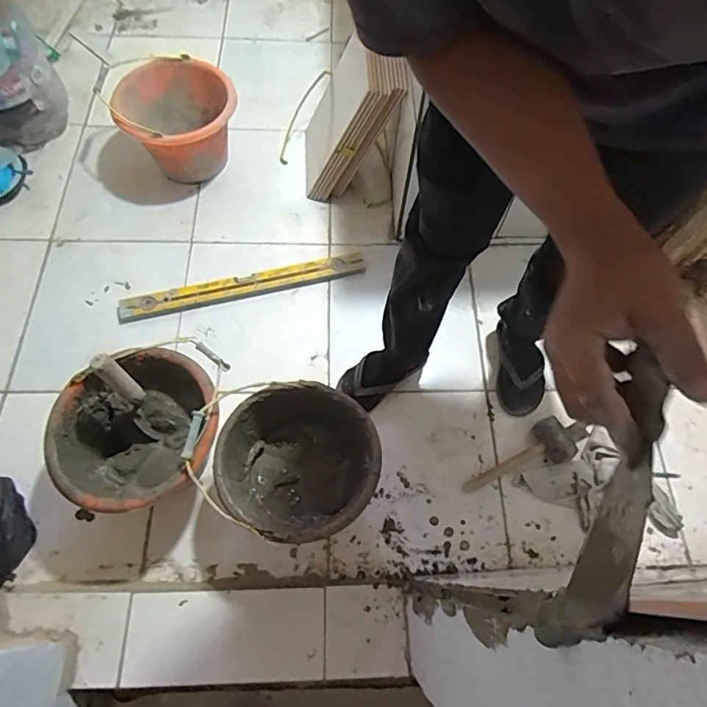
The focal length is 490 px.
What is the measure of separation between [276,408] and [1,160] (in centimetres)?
104.3

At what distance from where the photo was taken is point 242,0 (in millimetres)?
1725

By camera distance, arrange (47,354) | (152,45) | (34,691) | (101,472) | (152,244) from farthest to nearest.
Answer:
(152,45)
(152,244)
(47,354)
(101,472)
(34,691)

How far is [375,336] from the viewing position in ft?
3.76

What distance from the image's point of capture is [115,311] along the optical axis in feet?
3.87

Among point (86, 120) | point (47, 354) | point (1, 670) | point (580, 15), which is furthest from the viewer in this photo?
point (86, 120)

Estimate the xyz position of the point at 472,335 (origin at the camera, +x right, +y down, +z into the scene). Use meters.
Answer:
(0.290, -0.044, 1.185)

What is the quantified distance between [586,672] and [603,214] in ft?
0.83

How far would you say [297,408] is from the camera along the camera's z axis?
1.05m

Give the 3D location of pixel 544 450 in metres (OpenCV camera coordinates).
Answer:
(0.400, 0.203, 1.024)

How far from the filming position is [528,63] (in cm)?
35.8

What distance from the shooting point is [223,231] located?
1.29 meters

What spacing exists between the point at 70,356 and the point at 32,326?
0.12m

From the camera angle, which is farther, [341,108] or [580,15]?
[341,108]

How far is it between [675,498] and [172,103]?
1496 millimetres

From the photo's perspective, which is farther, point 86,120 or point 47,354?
point 86,120

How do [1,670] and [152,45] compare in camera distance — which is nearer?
[1,670]

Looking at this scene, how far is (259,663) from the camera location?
2.820 ft

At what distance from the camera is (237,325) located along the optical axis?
1162 mm

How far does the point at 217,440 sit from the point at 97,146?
3.443ft

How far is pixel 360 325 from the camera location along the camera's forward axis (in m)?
1.16

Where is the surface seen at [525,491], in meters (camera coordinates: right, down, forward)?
(0.353, 0.283, 1.003)

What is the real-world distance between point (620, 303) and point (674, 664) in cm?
17.4
